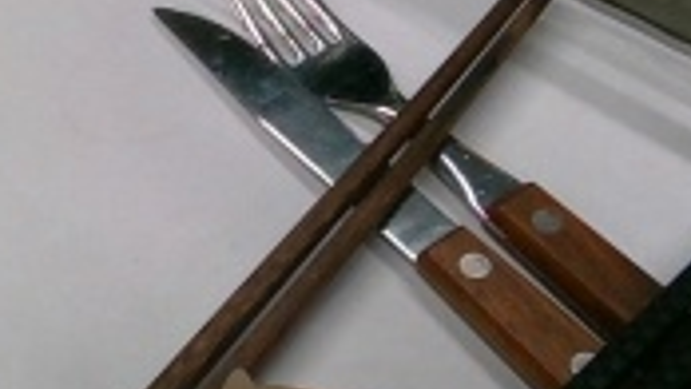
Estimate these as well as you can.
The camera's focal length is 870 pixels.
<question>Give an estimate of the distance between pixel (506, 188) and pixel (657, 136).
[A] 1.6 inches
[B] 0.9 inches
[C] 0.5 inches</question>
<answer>A</answer>
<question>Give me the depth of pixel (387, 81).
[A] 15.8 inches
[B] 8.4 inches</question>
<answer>B</answer>
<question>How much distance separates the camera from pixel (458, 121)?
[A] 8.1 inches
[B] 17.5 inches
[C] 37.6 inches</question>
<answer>A</answer>
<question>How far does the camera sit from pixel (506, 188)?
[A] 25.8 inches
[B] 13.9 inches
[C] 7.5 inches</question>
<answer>C</answer>
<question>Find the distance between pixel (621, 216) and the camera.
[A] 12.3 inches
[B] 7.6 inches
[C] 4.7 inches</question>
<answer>B</answer>
